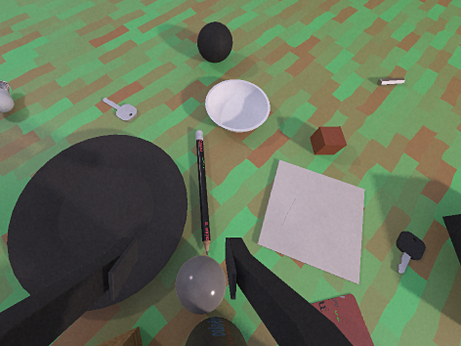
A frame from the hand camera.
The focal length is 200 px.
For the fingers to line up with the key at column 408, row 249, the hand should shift 9 inches to the right.
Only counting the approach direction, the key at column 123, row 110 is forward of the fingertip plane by 6 inches.
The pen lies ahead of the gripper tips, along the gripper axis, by 4 inches.
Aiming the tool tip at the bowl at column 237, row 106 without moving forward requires 2 inches to the right and 4 inches up.
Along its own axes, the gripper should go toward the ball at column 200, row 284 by 0 inches to the right and 2 inches down.
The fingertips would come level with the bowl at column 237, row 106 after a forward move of 6 inches.
